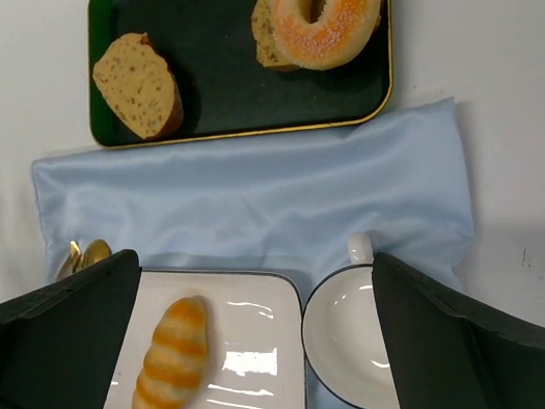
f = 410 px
[request] Of the spot at <442, 256> and the plate at <251, 372>, which is a longer way from the camera?
a: the plate at <251, 372>
b: the spot at <442, 256>
[reply] a: the plate at <251, 372>
[request] Would the spot at <441, 351> be more than 5.6 cm from the camera in this shot?
a: No
b: Yes
[reply] b: Yes
[request] Distance of the spot at <299, 235> from camera < 19 cm?
a: No
b: Yes
[reply] a: No
[request] I'm checking: the spot at <198, 127> further than 30 cm from the camera?
a: Yes
b: No
[reply] a: Yes
[request] Which of the spot at <451, 27> and the spot at <9, 208> is at the front, depth-wise?
a: the spot at <9, 208>
b: the spot at <451, 27>
[reply] b: the spot at <451, 27>
